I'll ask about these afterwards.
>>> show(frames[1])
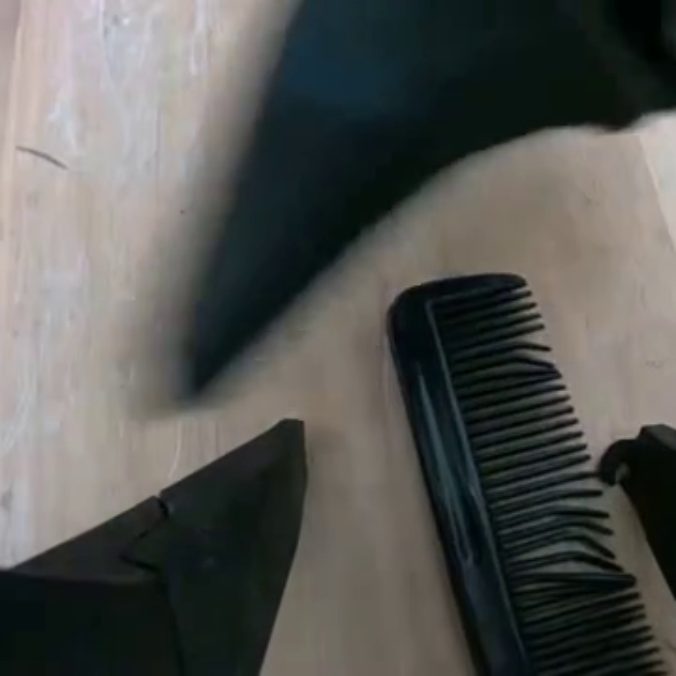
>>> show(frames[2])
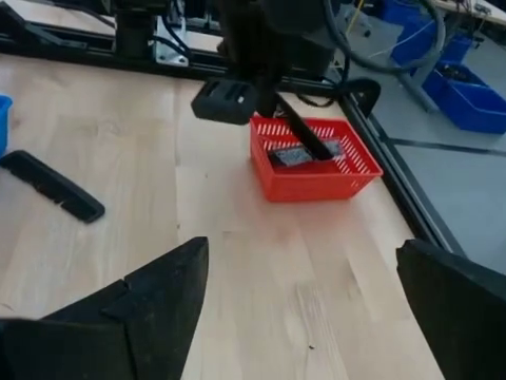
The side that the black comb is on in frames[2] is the left.
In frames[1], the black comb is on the right.
